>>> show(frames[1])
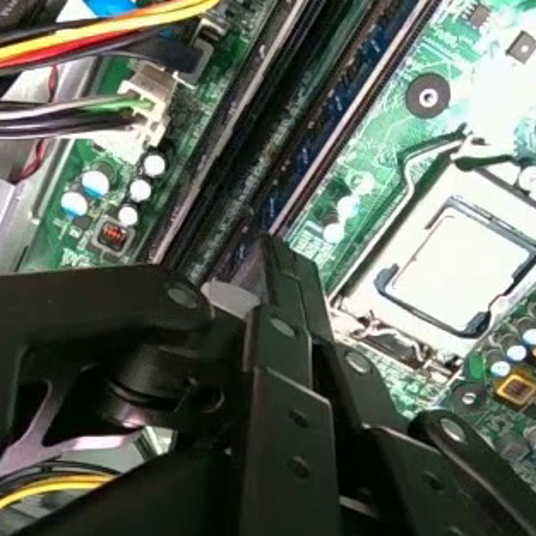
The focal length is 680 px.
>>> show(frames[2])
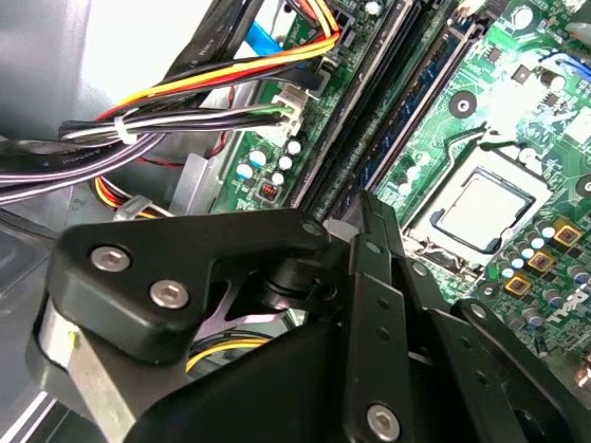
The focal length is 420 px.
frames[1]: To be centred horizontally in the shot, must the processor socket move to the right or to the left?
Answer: Left
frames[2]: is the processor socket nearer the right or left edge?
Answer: Right
